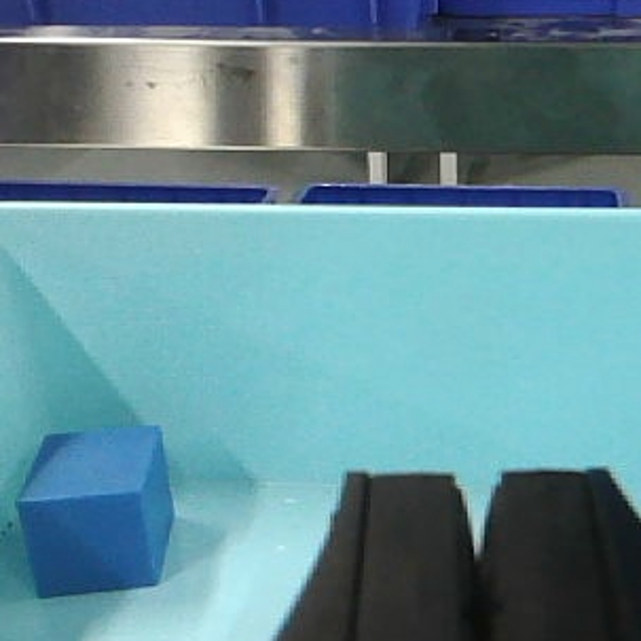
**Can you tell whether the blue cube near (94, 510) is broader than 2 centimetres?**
Yes

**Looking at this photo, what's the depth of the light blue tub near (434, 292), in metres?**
Along the camera's viewing axis, the light blue tub near (434, 292) is 0.331 metres out.

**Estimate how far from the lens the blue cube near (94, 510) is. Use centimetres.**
The blue cube near (94, 510) appears at a camera distance of 30.2 centimetres.

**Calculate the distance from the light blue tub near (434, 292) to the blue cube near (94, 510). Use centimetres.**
The distance of the light blue tub near (434, 292) from the blue cube near (94, 510) is about 11.9 centimetres.

